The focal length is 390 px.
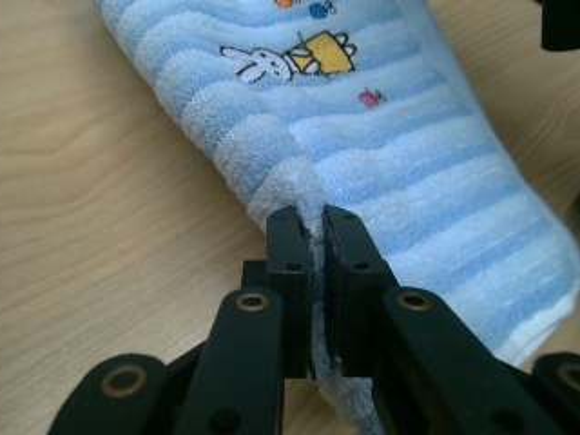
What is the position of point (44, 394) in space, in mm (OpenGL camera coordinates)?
(-69, -50, -106)

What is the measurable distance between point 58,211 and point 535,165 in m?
0.218

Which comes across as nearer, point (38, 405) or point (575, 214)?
point (38, 405)

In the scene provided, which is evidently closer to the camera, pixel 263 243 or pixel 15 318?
pixel 15 318

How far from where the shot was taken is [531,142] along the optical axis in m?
0.213

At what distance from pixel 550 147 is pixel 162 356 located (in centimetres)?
21.5

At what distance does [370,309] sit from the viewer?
7.8 cm

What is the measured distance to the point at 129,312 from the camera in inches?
4.83

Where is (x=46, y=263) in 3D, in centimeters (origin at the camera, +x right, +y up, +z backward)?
(-8.1, -1.5, -12.5)

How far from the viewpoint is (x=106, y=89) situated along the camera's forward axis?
0.558 ft

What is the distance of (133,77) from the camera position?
17.8cm

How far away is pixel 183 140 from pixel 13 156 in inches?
2.54

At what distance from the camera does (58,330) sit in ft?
0.378

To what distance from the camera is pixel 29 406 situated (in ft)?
0.340

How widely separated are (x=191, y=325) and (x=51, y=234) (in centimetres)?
5.8

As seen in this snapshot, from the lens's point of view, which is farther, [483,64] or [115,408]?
[483,64]

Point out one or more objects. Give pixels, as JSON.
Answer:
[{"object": "towel", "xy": [394, 154]}]

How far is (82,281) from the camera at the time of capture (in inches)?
4.90
